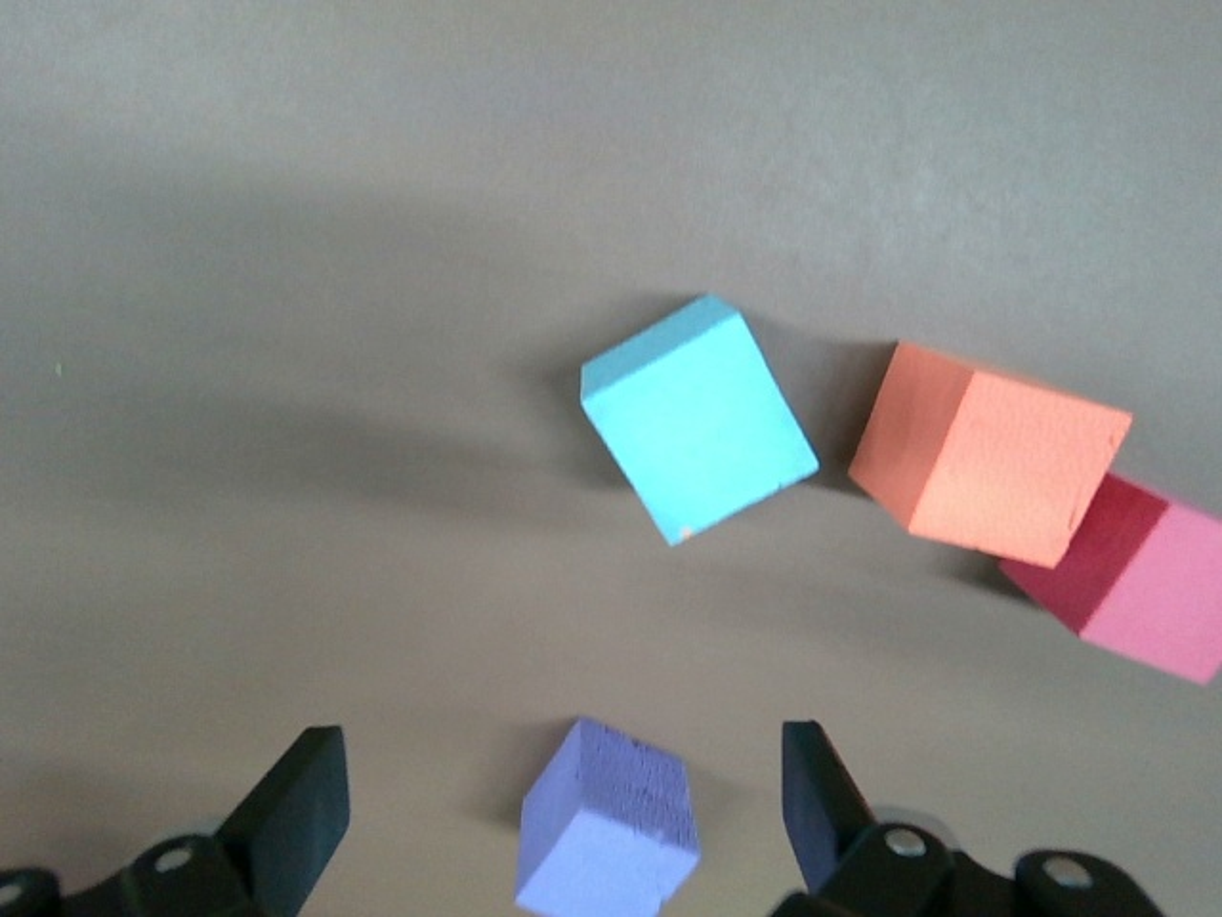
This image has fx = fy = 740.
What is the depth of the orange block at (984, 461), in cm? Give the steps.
Actual size: about 6.0 cm
Endpoints: (958, 542), (1013, 376)
Size in pixels = sqrt((1013 - 958)^2 + (542 - 376)^2) = 175 px
Depth = focal length * actual size / size in pixels = 740 * 6.0 / 175 = 25.4 cm
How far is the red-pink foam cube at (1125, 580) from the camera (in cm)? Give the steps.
Actual size: about 6.0 cm
Endpoints: (1098, 645), (1161, 495)
Size in pixels = sqrt((1161 - 1098)^2 + (645 - 495)^2) = 163 px
Depth = focal length * actual size / size in pixels = 740 * 6.0 / 163 = 27.2 cm
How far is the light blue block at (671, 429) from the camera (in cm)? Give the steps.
Actual size: about 5.8 cm
Endpoints: (617, 459), (772, 377)
Size in pixels = sqrt((772 - 617)^2 + (459 - 377)^2) = 175 px
Depth = focal length * actual size / size in pixels = 740 * 5.8 / 175 = 24.5 cm
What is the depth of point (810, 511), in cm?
32.0
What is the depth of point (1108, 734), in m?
0.36
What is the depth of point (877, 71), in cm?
26.3
